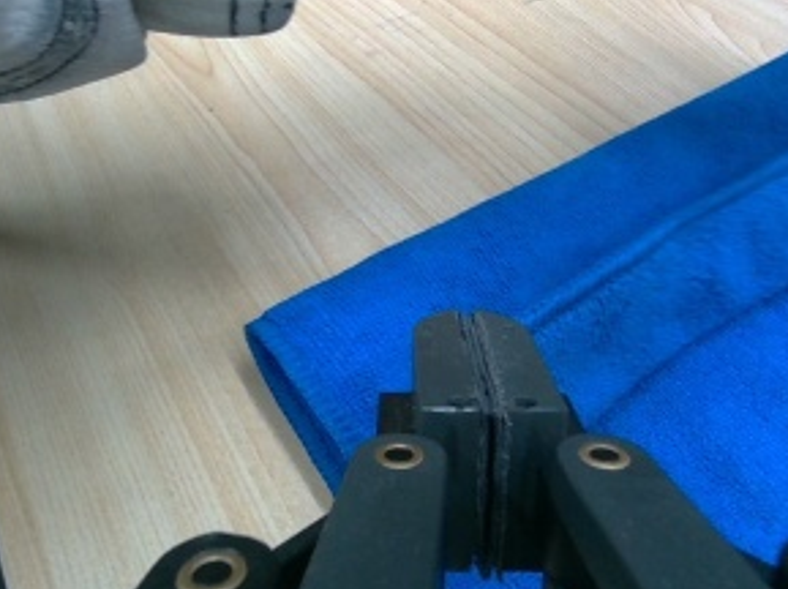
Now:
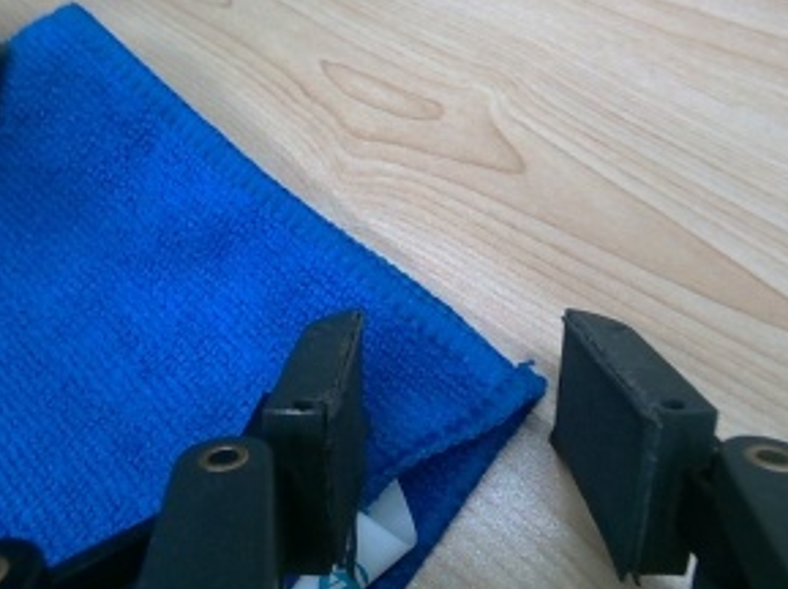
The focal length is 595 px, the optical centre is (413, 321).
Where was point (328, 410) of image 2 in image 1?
on the gripper
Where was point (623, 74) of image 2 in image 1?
out of view
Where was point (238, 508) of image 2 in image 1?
on the gripper
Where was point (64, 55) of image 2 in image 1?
out of view
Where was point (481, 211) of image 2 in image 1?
out of view
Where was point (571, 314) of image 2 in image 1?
on the gripper
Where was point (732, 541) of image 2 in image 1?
on the gripper
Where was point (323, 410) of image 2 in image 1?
on the gripper
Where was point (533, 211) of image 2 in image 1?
out of view
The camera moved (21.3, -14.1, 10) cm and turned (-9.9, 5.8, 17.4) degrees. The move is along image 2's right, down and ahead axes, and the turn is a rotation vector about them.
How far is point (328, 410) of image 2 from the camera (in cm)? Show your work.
Match in image 1: it moves with the camera, so can't triangulate
Depth ≈ 6.9 cm
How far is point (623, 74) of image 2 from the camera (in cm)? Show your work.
Match in image 1: out of view, so can't triangulate
Depth ≈ 14.5 cm
